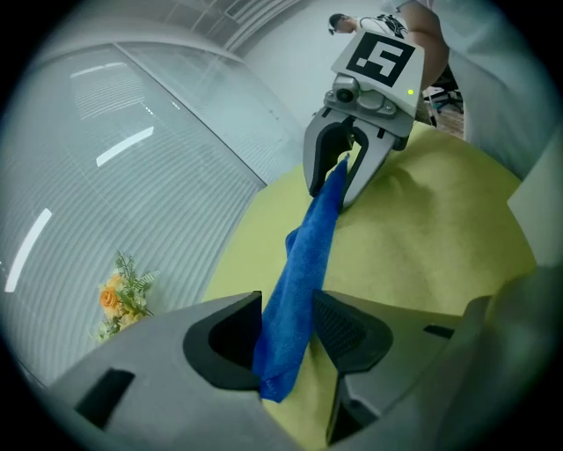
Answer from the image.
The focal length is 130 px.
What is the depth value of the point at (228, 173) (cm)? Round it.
About 54cm from the camera.

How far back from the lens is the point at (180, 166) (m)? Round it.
That's 0.38m.

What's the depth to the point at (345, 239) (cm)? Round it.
Estimated at 15cm.

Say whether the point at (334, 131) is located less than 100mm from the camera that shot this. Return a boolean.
false

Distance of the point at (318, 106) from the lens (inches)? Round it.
Somewhere near 63in.

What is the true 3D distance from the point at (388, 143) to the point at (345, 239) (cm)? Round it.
Estimated: 12cm.

